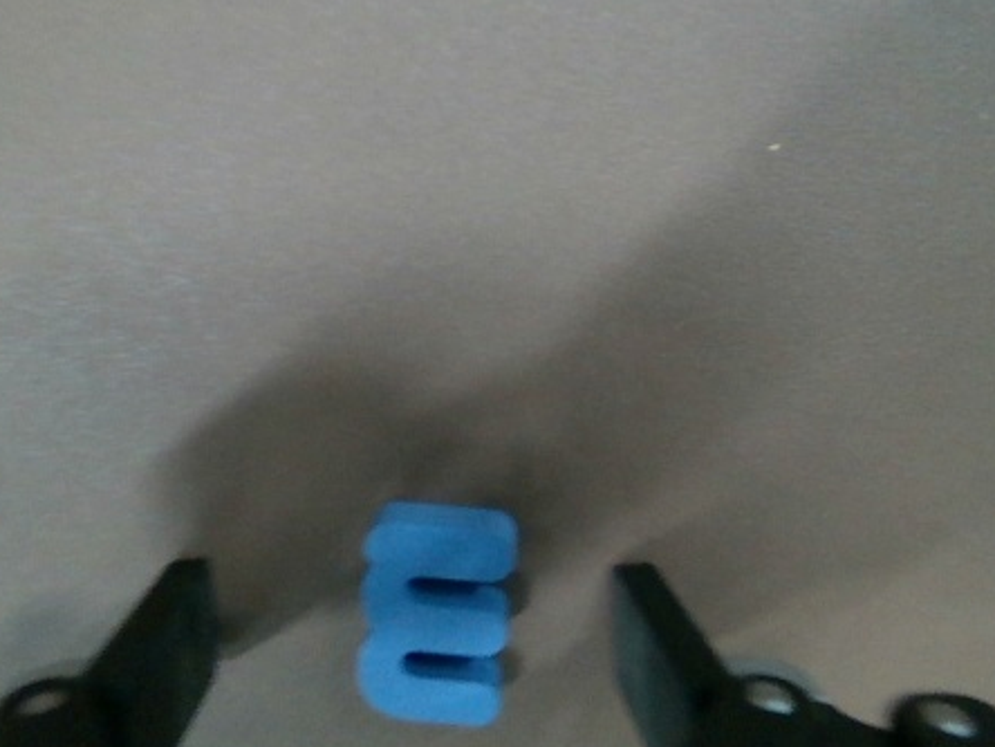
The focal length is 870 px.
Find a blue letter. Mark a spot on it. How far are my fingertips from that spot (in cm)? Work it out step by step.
Where the fingertips would meet: at (416, 584), depth ≈ 16.4 cm
Blue letter: at (435, 611), depth ≈ 13.8 cm
Ahead = object depth - fingertip depth = 13.8 - 16.4 = -2.6 cm
Right of the fingertips ≈ 0.5 cm
Down from the fingertips ≈ -0.5 cm
Distance = √(ahead² + right² + down²) = √((-2.6)² + 0.5² + (-0.5)²) = 2.7 cm
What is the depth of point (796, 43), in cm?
12.7
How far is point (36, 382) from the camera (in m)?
0.14
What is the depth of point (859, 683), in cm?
14.9
